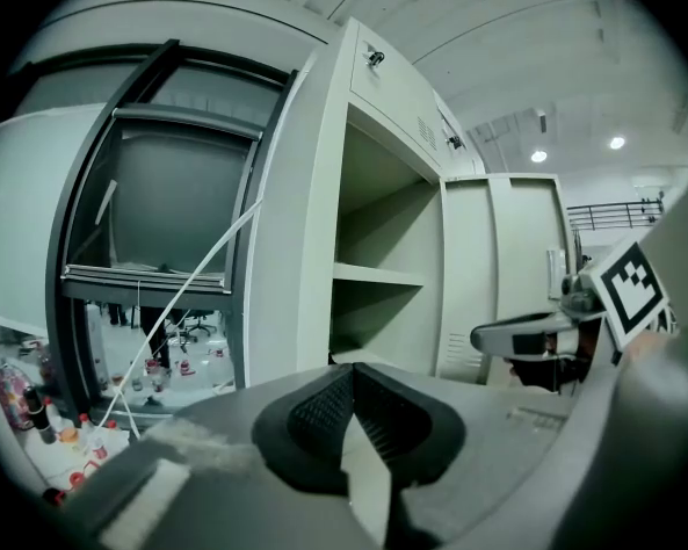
[INFO] estimated depth of point 441,313: 12 inches.
[INFO] point 327,248 camera range: 6 inches.
[INFO] lens-to-point 406,117 distance: 10 inches.
[INFO] z offset point 247,158 from point 357,238: 6 inches.
[INFO] point 353,182 depth: 15 inches.
[INFO] range to point 292,254: 6 inches.
[INFO] dist point 357,238 to point 441,313: 13 inches.
